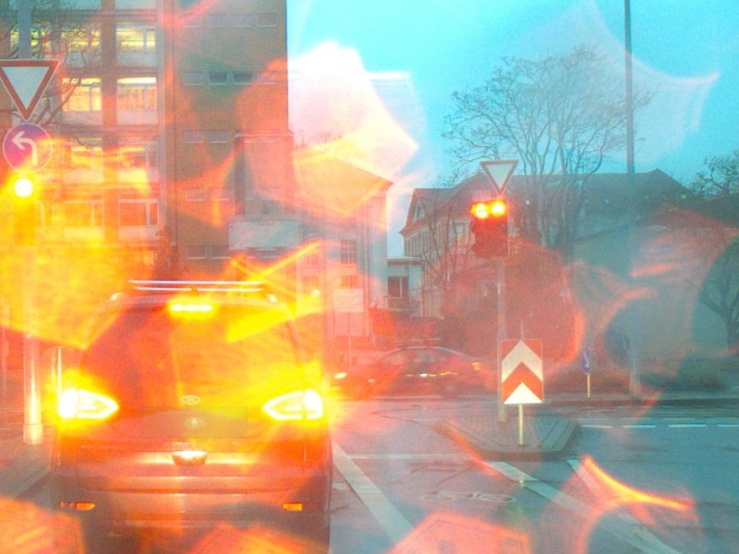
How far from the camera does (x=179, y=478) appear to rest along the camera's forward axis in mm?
7366

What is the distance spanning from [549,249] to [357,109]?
4450mm

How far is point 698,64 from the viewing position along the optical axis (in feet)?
59.0

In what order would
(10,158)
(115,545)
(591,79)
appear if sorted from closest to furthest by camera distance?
(115,545), (10,158), (591,79)

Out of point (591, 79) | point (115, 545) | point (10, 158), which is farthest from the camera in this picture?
point (591, 79)

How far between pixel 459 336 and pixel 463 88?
4540 mm

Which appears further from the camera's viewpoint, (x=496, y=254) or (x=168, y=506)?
(x=496, y=254)

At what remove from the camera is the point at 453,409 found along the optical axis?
50.9 feet

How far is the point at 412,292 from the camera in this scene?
15.6 metres

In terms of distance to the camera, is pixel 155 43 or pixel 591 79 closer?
pixel 155 43

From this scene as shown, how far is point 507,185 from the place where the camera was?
18653mm

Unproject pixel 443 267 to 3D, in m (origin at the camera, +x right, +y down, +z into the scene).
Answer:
(0.90, -0.11, 15.56)

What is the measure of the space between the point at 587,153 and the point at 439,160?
11.9 feet

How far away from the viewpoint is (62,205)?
15.3 meters

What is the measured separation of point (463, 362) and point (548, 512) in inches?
79.6

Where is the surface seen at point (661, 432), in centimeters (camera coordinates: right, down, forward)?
(348, 177, 1516)

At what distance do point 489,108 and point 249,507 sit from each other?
12086 mm

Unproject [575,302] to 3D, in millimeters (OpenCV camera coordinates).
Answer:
(2506, 298, 15456)

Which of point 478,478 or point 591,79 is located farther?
point 591,79

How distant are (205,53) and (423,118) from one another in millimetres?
4322

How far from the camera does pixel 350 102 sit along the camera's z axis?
18.7m

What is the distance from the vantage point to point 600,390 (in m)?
15.3

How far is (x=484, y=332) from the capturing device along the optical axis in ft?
50.9
